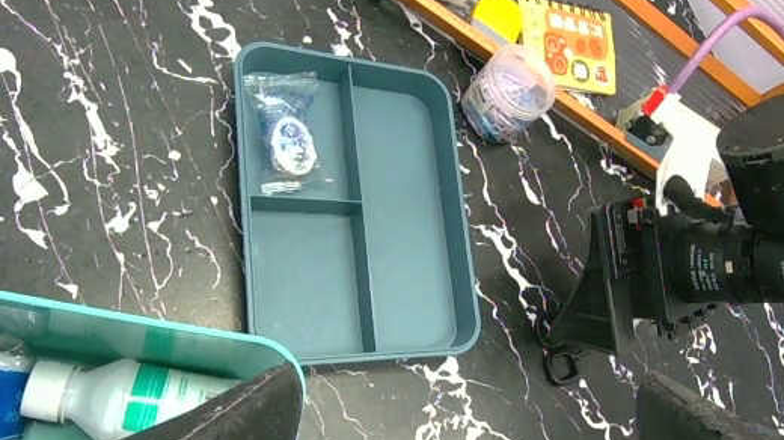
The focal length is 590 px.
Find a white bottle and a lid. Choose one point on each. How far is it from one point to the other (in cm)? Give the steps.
White bottle: pixel (118, 400), depth ≈ 28.9 cm
Lid: pixel (49, 381), depth ≈ 28.4 cm
Offset across the image ≈ 3.2 cm
Depth offset = 28.9 - 28.4 = 0.5 cm
Total distance = sqrt(offset across the image^2 + depth offset^2) = sqrt(3.2^2 + 0.5^2) = 3.2 cm
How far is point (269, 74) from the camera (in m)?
0.409
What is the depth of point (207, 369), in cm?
31.6
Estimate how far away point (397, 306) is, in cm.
42.0
